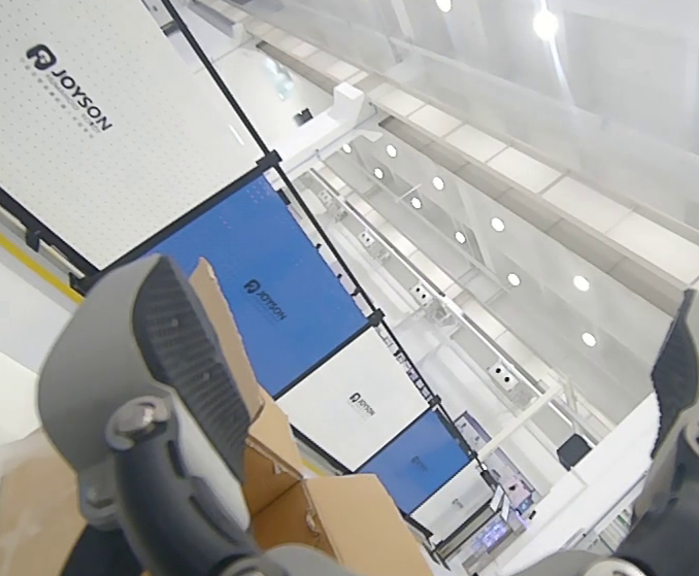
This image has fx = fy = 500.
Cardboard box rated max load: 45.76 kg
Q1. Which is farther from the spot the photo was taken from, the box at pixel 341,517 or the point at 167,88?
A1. The point at 167,88.

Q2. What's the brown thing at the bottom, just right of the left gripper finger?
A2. an open cardboard box

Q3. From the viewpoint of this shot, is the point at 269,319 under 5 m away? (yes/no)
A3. Yes.

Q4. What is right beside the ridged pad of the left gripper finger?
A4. A flap of a cardboard box is right next to the left finger's ridged pad.

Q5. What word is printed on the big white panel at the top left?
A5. JOYSON

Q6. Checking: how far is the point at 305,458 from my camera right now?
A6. 4.10 m.

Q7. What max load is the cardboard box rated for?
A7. The cardboard box is rated for a max load of 45.76 kg.

